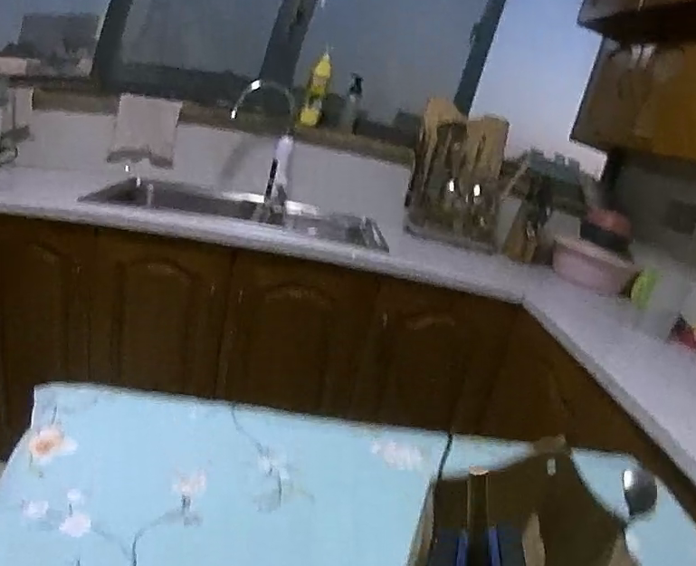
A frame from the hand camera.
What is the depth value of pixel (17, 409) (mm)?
1346
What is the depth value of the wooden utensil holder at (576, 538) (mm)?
328
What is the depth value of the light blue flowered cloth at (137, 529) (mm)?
416
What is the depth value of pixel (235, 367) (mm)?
1364
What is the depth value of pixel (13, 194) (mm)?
1287
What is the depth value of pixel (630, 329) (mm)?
1272
